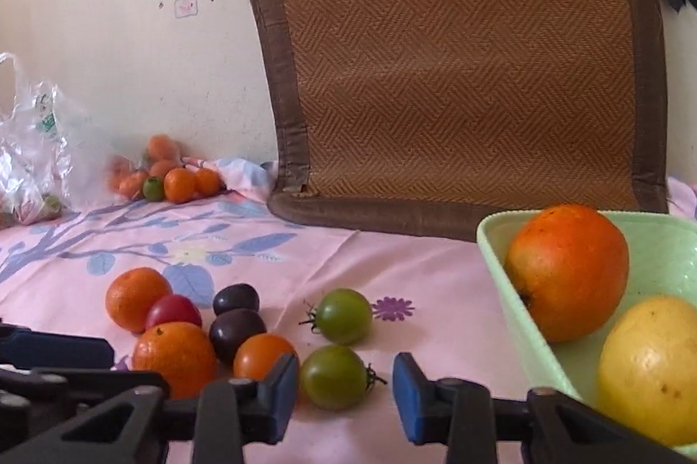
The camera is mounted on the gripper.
- On a mirror-reversed display of this view, which side of the yellow fruit located at (663, 381) would the green tomato located at (335, 379) show up on, left or right?
= right
- Dragging both straight at the camera, does the yellow fruit located at (663, 381) reach it after the large red-orange fruit located at (568, 262)?
= no
- If someone wrongly assumed the large red-orange fruit located at (568, 262) and the yellow fruit located at (663, 381) were equally far from the camera, would they underestimate or overestimate how big the yellow fruit located at (663, 381) is compared with the large red-orange fruit located at (568, 262)?
= overestimate
- Swinging the camera to the right, is the plastic bag located at (29, 163) lost from view later or earlier than the middle of the current shot?
= earlier
- To centre the yellow fruit located at (663, 381) in the shot, which way should the camera pan, left or right?
= right
